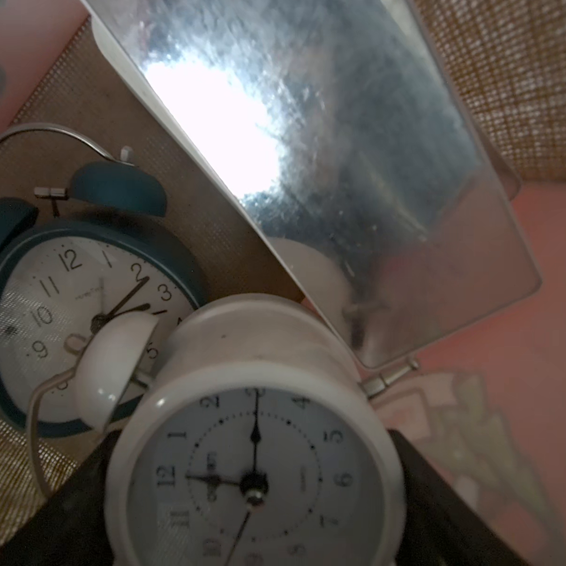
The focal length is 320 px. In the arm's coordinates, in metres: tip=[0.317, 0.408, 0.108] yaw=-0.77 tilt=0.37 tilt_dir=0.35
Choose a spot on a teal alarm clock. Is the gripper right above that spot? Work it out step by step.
Teal alarm clock: at (75, 303)
Going straight down, the gripper lands at: (254, 451)
Gap right in the image ≈ -0.063 m
Gap up in the image ≈ 0.035 m
Image right, in the arm's axes = (cos(yaw), sin(yaw)) = (cos(-0.77), sin(-0.77)) = (0.718, -0.696)
Image up, in the arm's axes = (-sin(yaw), cos(yaw)) = (0.696, 0.718)
Move = gap right × image right + gap up × image up = -0.063 × (0.718, -0.696) + 0.035 × (0.696, 0.718) = (-0.021, 0.069) m
Target = tip + move = (0.317, 0.408) + (-0.021, 0.069) = (0.296, 0.477) m
Length of the move = √((-0.021)² + 0.069²) = 0.072 m
Lined up (within 0.02 m)? 0.072 ≥ 0.02, so no
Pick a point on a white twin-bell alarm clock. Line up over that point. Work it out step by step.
White twin-bell alarm clock: at (256, 465)
Going straight down, the gripper lands at: (254, 451)
Gap right in the image ≈ -0.001 m
Gap up in the image ≈ 0.004 m
Image right, in the arm's axes = (cos(yaw), sin(yaw)) = (cos(-0.77), sin(-0.77)) = (0.718, -0.696)
Image up, in the arm's axes = (-sin(yaw), cos(yaw)) = (0.696, 0.718)
Move = gap right × image right + gap up × image up = -0.001 × (0.718, -0.696) + 0.004 × (0.696, 0.718) = (0.002, 0.004) m
Target = tip + move = (0.317, 0.408) + (0.002, 0.004) = (0.319, 0.412) m
Length of the move = √(0.002² + 0.004²) = 0.004 m
Lined up already (within 0.02 m)? 0.004 < 0.02, so yes
